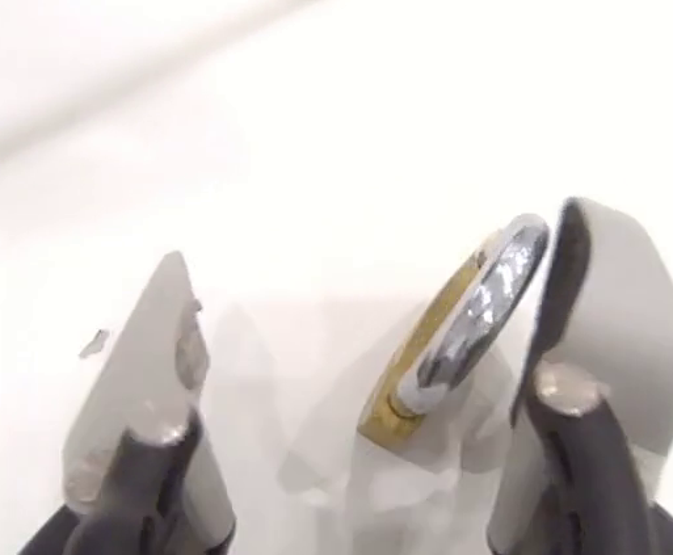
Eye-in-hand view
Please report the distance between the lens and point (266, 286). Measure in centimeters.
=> About 15.1 cm.
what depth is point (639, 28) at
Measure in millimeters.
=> Point (639, 28) sits about 175 mm away.
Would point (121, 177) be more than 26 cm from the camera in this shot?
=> No.
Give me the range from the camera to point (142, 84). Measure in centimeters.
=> Depth: 16.4 cm.
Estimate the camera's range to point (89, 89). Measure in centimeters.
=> 16.3 cm.
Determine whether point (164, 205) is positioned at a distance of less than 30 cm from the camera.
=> Yes.
